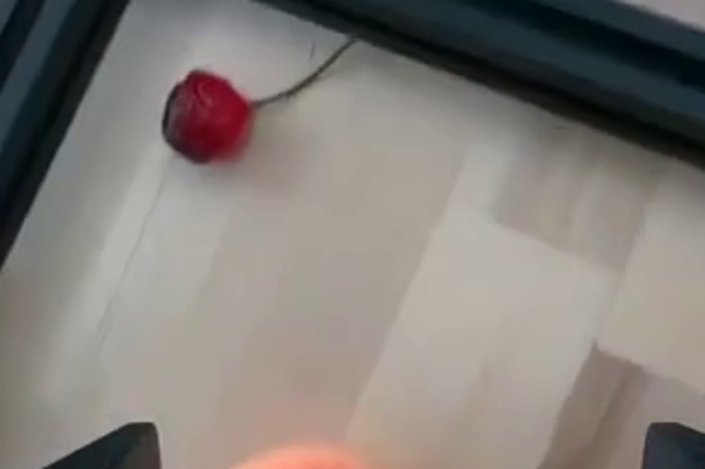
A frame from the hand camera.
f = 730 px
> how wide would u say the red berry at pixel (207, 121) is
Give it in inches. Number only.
0.8
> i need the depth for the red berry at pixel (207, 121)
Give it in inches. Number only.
6.4
